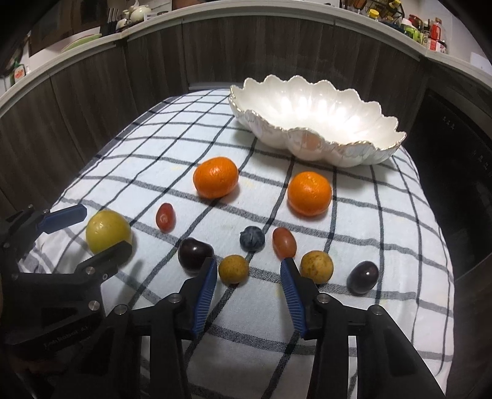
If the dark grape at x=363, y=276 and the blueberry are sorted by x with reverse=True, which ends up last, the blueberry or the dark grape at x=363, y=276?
the blueberry

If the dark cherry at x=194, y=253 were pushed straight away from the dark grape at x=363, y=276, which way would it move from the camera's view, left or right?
left

